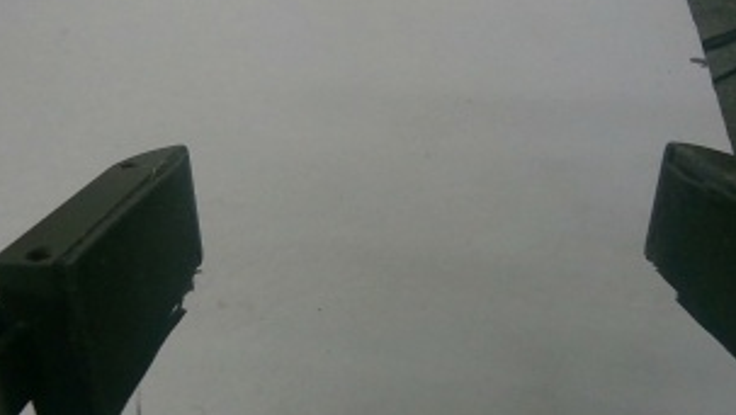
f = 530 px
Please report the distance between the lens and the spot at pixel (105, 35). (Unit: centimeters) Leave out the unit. 21.5
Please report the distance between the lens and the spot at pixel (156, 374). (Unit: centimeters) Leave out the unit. 14.7
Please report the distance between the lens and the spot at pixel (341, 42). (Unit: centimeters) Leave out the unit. 19.9
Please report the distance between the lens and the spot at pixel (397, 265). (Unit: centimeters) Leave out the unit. 15.4
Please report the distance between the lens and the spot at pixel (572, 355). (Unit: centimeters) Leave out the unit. 13.7
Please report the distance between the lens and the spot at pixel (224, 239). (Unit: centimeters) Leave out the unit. 16.4
